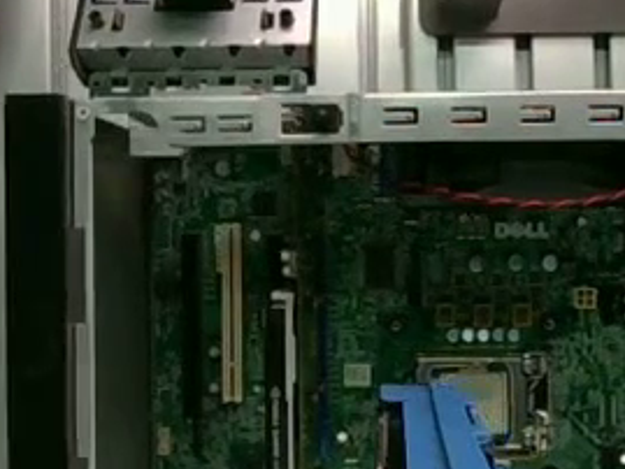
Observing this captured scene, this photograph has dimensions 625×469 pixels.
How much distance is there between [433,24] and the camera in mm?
458

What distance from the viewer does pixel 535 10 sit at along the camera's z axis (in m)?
0.451

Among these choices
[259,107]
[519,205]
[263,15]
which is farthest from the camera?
[519,205]

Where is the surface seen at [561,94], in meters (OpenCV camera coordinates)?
(0.080, -0.045, 0.288)

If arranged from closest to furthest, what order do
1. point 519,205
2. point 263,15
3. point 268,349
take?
point 263,15, point 268,349, point 519,205

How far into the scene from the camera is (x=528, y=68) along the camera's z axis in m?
0.460

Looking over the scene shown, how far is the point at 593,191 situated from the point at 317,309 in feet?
0.480

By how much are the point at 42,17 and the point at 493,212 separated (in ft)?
0.821

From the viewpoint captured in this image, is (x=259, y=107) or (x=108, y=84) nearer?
(x=259, y=107)

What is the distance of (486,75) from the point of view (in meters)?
0.460

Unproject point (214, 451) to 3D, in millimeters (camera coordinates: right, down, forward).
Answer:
(-47, 106, 454)

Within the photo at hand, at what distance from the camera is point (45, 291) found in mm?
305

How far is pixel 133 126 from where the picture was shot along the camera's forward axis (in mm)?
350

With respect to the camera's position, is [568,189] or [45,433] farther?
[568,189]

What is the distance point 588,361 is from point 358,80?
18.1 cm

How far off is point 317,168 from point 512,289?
0.111 m

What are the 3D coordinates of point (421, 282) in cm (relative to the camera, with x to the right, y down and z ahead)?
(5.4, 2.3, 44.5)

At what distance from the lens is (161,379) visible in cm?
45.6

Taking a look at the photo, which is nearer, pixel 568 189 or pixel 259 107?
pixel 259 107

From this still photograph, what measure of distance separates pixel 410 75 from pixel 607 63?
0.332ft

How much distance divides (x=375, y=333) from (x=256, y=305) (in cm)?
5.9

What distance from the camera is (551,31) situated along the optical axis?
451mm

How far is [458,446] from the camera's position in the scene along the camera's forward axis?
17.9 centimetres
